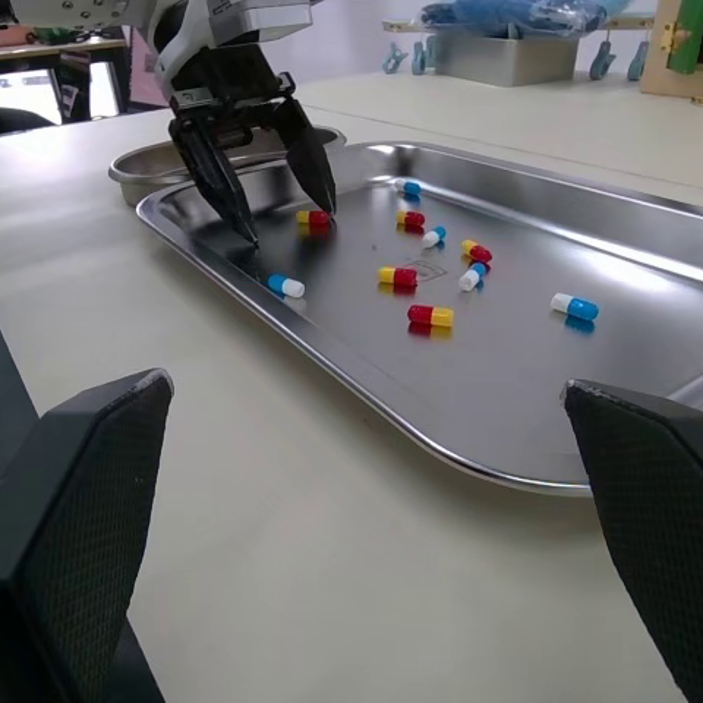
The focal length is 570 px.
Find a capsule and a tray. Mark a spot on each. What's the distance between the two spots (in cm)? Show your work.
Capsule: at (421, 314), depth ≈ 23.5 cm
Tray: at (692, 284), depth ≈ 24.9 cm
Gap across the image ≈ 12.4 cm
Depth gap = 24.9 − 23.5 = 1.4 cm
Total distance = √(gap across the image² + depth gap²) = √(12.4² + 1.4²) = 12.5 cm
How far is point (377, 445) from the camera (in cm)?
17.9
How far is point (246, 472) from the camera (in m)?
0.174
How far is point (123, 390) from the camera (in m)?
0.086
